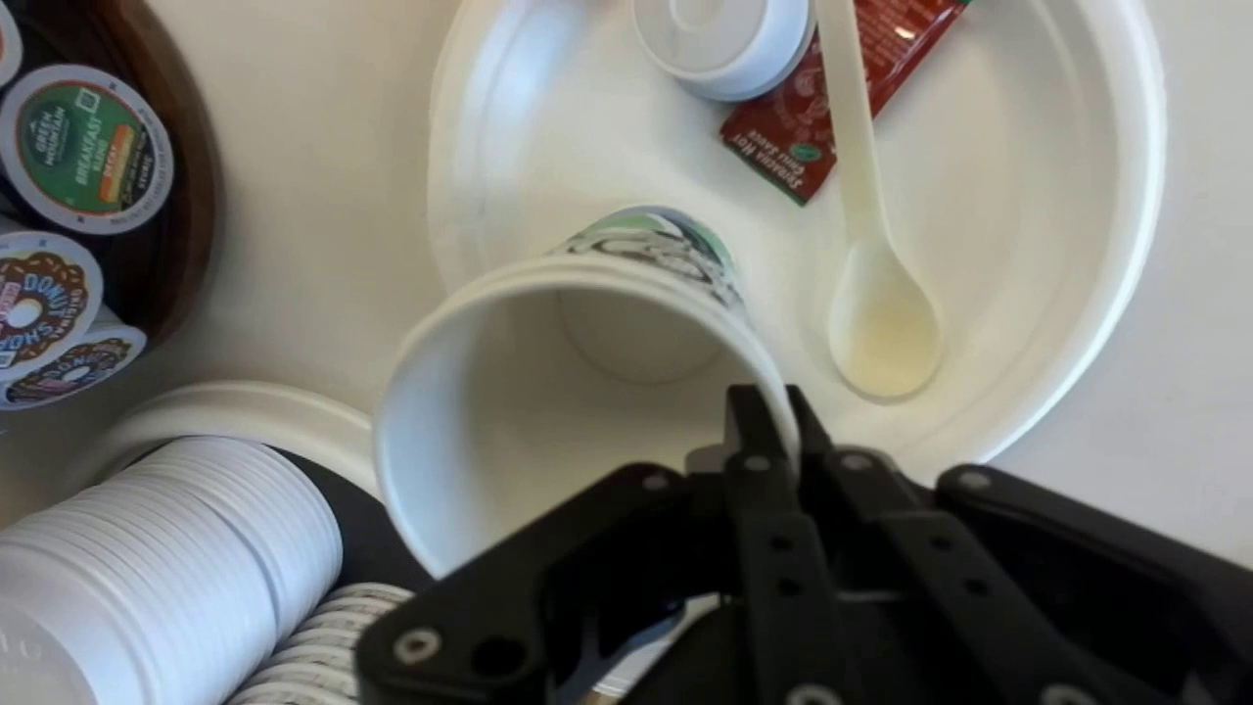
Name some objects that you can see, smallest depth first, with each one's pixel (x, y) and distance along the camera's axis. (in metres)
- white plastic lid: [11, 40]; 0.203 m
- white creamer cup: [538, 379]; 0.209 m
- coffee pod: [52, 288]; 0.220 m
- white plate: [1024, 161]; 0.220 m
- coffee pod: [80, 145]; 0.221 m
- red sauce packet: [784, 134]; 0.230 m
- white plastic spoon: [885, 335]; 0.243 m
- coffee pod: [109, 346]; 0.260 m
- brown wooden bowl: [154, 273]; 0.264 m

